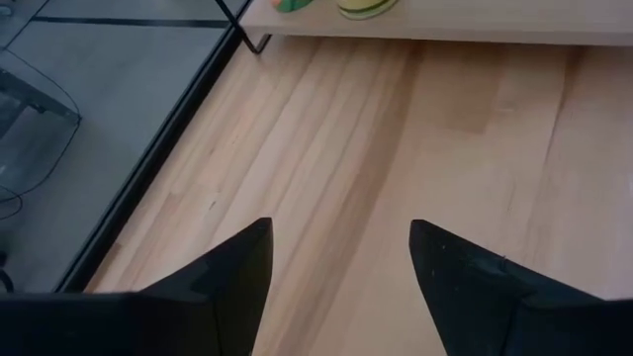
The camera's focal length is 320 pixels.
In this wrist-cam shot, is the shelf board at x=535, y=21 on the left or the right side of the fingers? right
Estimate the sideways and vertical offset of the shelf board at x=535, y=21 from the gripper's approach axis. 0.158 m to the right, then 0.089 m up
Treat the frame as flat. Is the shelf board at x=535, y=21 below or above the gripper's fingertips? above
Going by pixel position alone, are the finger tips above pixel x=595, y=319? yes
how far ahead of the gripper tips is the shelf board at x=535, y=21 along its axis about 0.178 m
